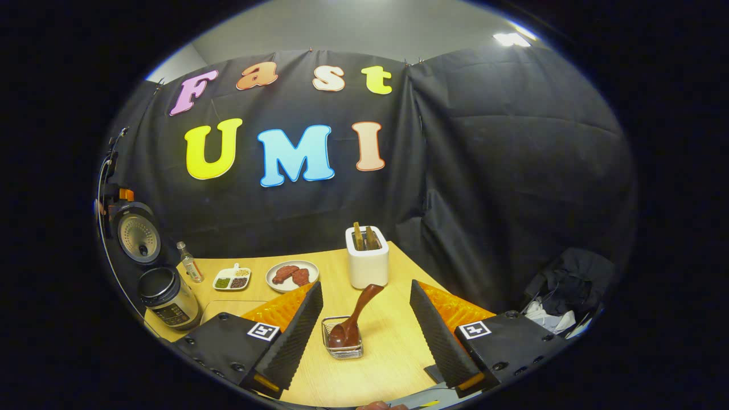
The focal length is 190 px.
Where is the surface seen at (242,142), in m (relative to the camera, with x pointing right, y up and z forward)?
(-0.599, 0.361, 0.667)

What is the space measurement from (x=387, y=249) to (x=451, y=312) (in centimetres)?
43.3

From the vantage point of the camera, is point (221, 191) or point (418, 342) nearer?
point (418, 342)

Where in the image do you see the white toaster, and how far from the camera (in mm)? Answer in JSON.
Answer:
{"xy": [367, 263], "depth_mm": 504}

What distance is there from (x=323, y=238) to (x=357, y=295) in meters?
0.472

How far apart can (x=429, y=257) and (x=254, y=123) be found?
1.242m

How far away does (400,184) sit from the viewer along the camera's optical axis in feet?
3.406

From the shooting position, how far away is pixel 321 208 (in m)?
0.890

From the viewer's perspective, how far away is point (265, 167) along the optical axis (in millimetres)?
743

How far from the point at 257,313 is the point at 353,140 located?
96.0 cm

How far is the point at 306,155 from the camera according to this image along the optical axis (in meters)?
0.816

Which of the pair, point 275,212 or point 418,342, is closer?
point 418,342

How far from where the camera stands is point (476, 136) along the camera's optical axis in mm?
714

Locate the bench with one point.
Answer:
(393, 364)

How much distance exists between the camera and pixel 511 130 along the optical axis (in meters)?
0.535

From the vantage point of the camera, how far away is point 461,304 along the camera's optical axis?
0.304ft

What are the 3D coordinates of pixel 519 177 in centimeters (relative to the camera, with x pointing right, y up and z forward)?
(64.2, 14.8, 56.5)

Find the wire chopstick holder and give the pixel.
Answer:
(343, 345)

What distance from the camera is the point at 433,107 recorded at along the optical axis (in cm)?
91.3

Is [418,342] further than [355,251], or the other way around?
[355,251]
